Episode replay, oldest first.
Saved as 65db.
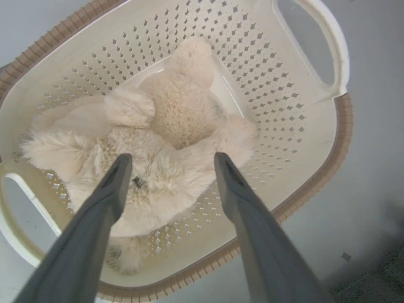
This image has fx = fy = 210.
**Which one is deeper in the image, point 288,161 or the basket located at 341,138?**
I'd go with point 288,161.

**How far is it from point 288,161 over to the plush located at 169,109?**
Straight line: 149 millimeters.

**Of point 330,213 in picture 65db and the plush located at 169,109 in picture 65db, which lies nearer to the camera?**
The plush located at 169,109 in picture 65db is nearer.

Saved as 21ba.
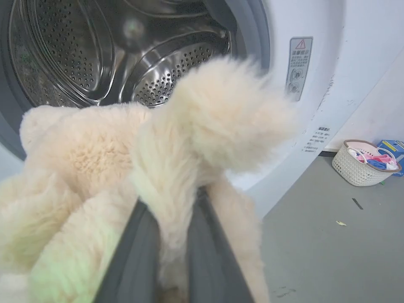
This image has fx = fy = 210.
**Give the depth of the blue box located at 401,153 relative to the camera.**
About 1235 millimeters from the camera.

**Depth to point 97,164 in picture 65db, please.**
Depth: 159 millimeters.

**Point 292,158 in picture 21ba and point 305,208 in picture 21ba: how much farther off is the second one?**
The gap is 589 millimeters.

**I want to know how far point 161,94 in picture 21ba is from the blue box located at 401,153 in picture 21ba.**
Approximately 1404 millimeters.

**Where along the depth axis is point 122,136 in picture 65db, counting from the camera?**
Estimated at 170 millimeters.

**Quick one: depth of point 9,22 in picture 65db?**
Its depth is about 192 millimeters.

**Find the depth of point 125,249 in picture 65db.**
Roughly 208 millimeters.

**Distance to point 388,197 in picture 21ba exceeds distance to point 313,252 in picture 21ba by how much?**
Around 426 millimeters deeper.

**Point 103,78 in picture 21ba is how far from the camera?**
561 millimeters from the camera.

